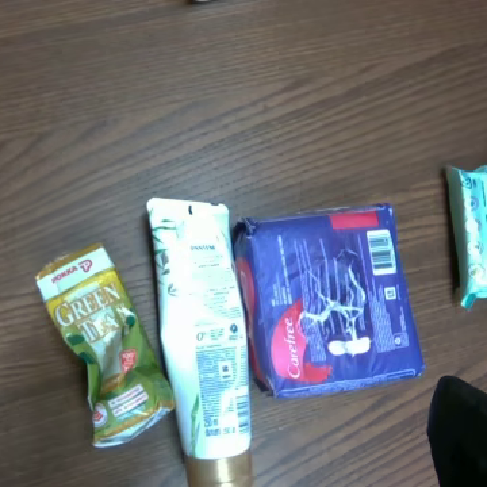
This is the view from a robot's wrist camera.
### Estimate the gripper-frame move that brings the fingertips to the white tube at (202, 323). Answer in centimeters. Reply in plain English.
Using the gripper's own axes, the move from the fingertips to the white tube at (202, 323) is 0.7 centimeters to the right, 11.9 centimeters down and 18.9 centimeters forward.

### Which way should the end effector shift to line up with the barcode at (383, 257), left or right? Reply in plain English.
To center on the barcode at (383, 257), the arm must translate right.

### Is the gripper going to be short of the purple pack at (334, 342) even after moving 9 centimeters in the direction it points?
yes

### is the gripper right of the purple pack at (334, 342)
no

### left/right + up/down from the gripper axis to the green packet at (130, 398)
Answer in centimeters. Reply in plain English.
The alignment correction needed for the green packet at (130, 398) in the gripper's own frame is 4.0 centimeters to the left and 13.9 centimeters down.

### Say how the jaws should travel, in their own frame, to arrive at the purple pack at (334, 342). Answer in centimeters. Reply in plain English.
Using the gripper's own axes, the move from the fingertips to the purple pack at (334, 342) is 9.9 centimeters to the right, 12.4 centimeters down and 17.5 centimeters forward.

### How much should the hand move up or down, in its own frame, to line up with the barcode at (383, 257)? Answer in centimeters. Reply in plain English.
The gripper's vertical error to the barcode at (383, 257), expressed in its own frame, is 7.7 centimeters down.

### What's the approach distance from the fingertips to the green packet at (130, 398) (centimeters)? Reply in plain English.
The axial distance from the jaws to the green packet at (130, 398) is 13.8 centimeters.

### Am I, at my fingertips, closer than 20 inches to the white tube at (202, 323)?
yes

